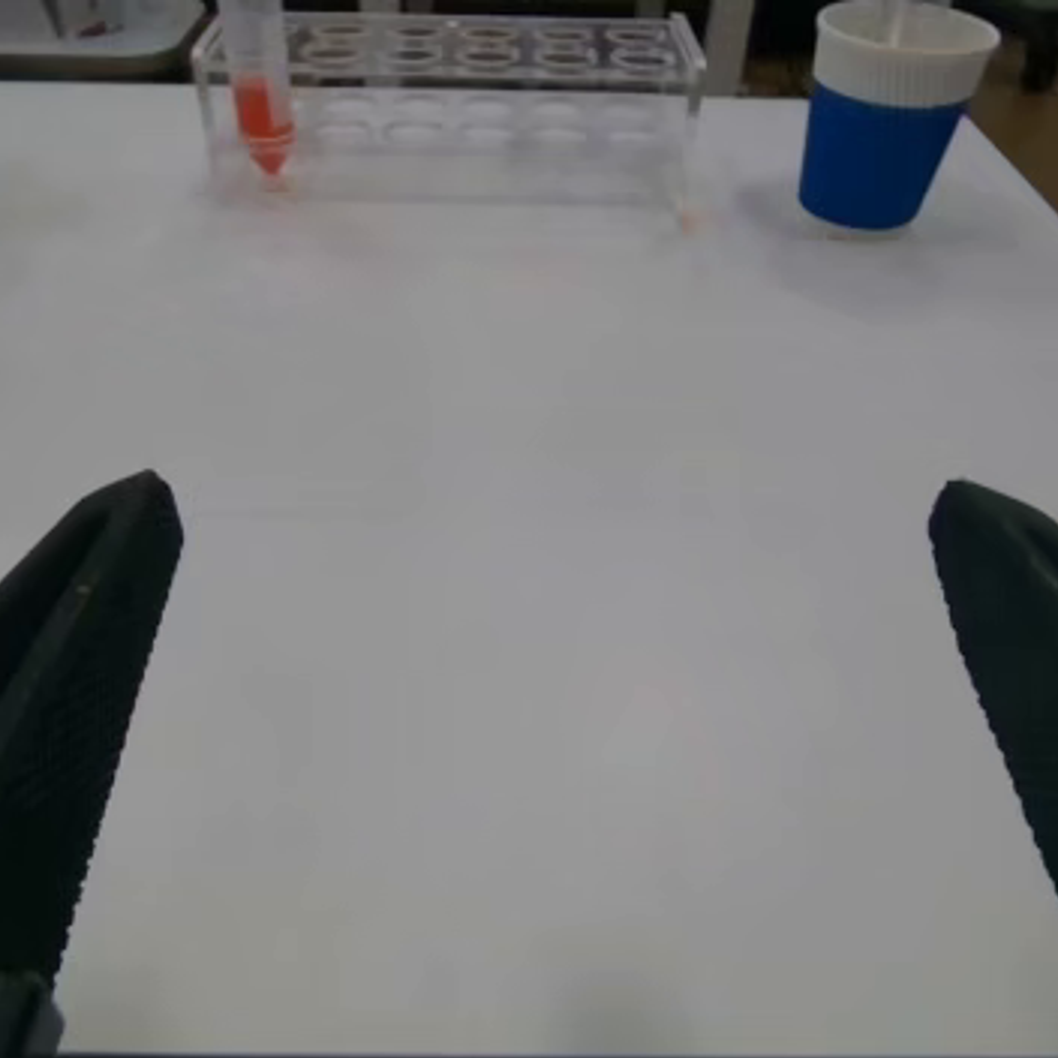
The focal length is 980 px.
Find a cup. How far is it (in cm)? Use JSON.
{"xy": [894, 91], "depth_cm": 42.8}
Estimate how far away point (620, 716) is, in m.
0.278
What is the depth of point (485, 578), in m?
0.316
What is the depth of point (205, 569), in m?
0.316
